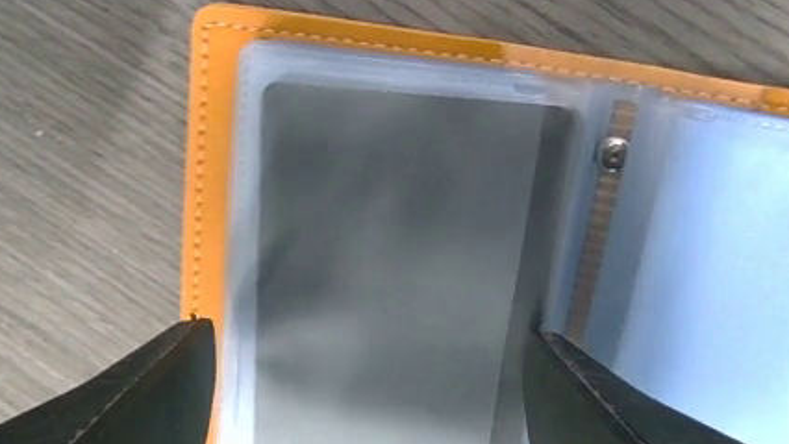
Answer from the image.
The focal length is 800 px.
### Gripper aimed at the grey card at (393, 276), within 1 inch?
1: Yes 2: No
1

